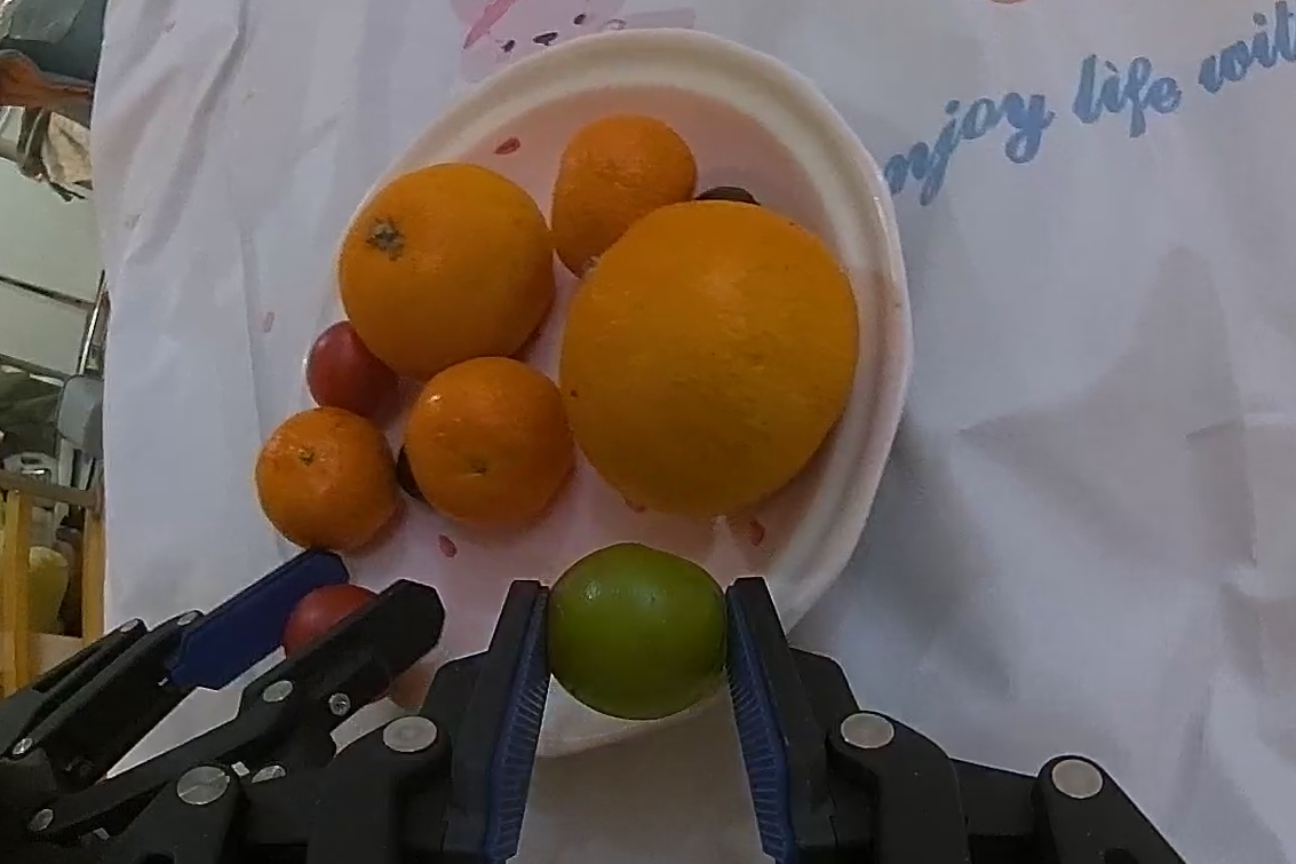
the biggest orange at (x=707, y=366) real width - 5.4 centimetres
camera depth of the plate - 15.9 centimetres
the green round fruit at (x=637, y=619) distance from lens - 10.7 centimetres
